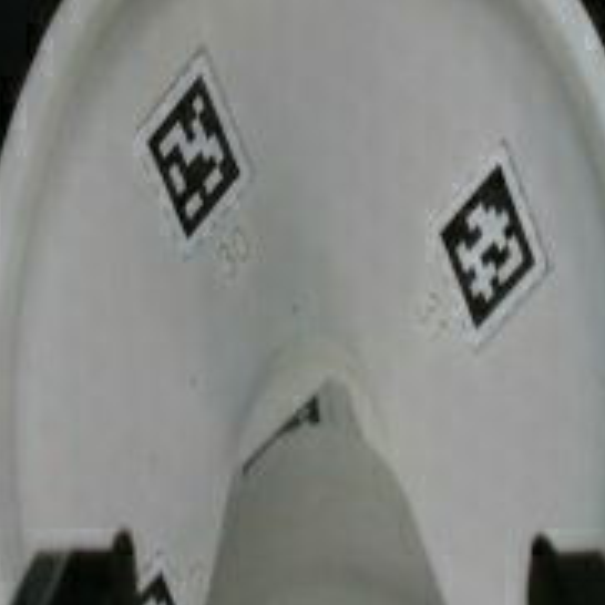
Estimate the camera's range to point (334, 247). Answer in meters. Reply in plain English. Point (334, 247) sits about 0.154 m away.
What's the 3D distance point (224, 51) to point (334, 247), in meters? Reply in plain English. They're about 0.045 m apart.
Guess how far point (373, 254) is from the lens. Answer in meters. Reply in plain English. Around 0.153 m.
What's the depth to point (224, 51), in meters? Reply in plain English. Depth: 0.151 m.
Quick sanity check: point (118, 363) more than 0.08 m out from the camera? yes
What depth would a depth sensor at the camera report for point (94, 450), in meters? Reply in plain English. Close to 0.161 m.
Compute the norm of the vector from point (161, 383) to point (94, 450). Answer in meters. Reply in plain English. I get 0.024 m.
